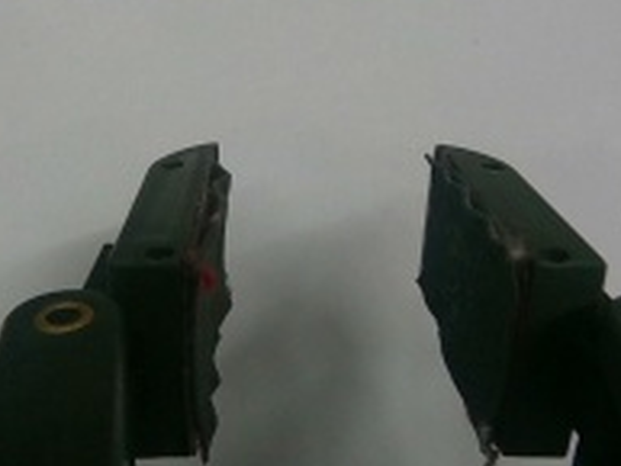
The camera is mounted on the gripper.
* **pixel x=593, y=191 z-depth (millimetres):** 148
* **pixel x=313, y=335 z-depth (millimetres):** 122
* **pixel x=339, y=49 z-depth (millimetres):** 162
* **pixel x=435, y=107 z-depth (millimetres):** 155
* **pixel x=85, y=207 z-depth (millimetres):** 130
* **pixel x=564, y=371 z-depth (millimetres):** 74
